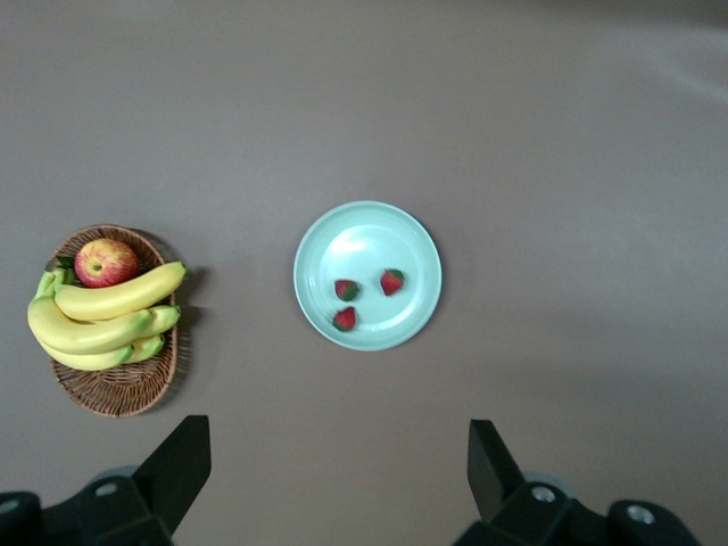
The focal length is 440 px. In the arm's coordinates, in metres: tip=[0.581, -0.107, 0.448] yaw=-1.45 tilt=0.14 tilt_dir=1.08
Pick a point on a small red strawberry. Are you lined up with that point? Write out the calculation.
Small red strawberry: at (345, 319)
Going straight down, the gripper lands at: (397, 319)
Gap right in the image ~ -0.069 m
Gap up in the image ~ 0.003 m
Image right, in the arm's axes = (cos(yaw), sin(yaw)) = (cos(-1.45), sin(-1.45)) = (0.121, -0.993)
Image up, in the arm's axes = (-sin(yaw), cos(yaw)) = (0.993, 0.121)
Move = gap right * image right + gap up * image up = -0.069 * (0.121, -0.993) + 0.003 * (0.993, 0.121) = (-0.005, 0.069) m
Goal = tip + move = (0.581, -0.107) + (-0.005, 0.069) = (0.576, -0.038) m
Distance to move = sqrt((-0.005)**2 + 0.069**2) = 0.069 m
Lined up (within 0.02 m)? 0.069 >= 0.02, so no
